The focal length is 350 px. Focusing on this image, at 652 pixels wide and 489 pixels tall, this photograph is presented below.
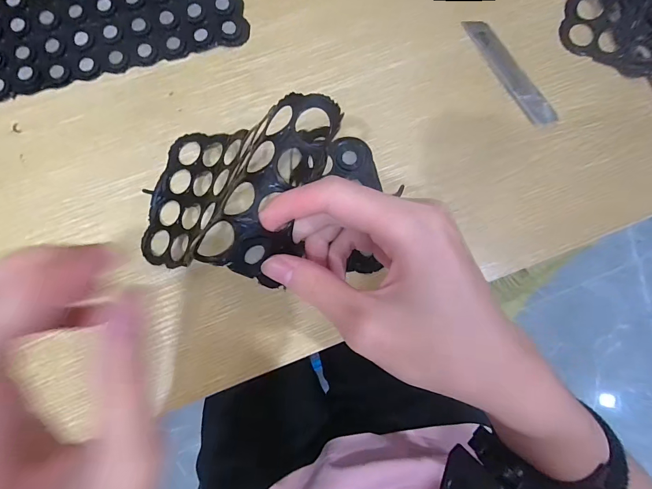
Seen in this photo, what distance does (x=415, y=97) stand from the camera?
27.6 cm

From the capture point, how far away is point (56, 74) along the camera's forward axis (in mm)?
271

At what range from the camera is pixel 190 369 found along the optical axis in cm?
24.0

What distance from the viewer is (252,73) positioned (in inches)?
10.83

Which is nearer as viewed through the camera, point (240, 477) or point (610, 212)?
point (610, 212)

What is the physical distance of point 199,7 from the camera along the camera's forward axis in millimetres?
280

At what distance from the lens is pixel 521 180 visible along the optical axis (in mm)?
265

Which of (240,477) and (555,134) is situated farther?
(240,477)

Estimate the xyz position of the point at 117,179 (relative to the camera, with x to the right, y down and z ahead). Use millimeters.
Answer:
(-152, -47, 259)

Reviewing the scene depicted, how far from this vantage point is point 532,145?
0.882 feet

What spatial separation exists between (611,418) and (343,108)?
120.8 cm

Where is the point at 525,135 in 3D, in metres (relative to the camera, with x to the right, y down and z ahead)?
(0.152, -0.083, 0.270)

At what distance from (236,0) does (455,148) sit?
21.0cm

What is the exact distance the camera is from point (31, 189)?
258mm

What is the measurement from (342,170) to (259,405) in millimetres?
302

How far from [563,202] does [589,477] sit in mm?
175

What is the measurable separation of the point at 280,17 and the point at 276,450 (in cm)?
43.7

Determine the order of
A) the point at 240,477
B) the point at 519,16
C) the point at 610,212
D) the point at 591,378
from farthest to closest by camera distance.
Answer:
1. the point at 591,378
2. the point at 240,477
3. the point at 519,16
4. the point at 610,212

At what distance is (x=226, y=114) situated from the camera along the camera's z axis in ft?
0.881

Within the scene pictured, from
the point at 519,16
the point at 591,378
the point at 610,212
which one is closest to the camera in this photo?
the point at 610,212

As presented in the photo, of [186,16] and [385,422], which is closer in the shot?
[186,16]

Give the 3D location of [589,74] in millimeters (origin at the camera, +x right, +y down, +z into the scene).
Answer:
(207, -134, 278)

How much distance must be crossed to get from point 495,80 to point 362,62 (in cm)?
10.5
